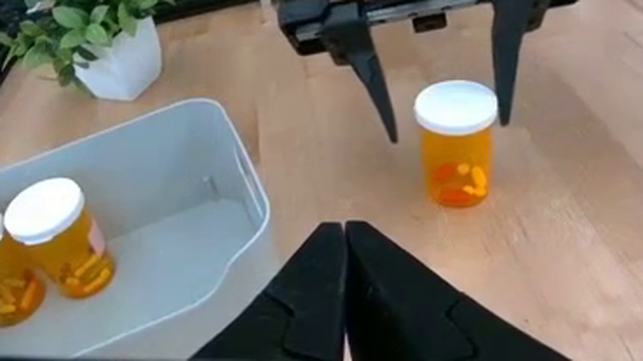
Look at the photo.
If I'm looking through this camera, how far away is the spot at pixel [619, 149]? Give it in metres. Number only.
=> 0.369
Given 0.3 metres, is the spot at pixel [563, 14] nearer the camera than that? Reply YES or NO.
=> NO
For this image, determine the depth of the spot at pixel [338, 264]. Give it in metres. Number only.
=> 0.086
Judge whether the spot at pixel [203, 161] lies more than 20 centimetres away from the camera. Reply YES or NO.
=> YES
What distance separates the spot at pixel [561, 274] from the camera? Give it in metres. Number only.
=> 0.308
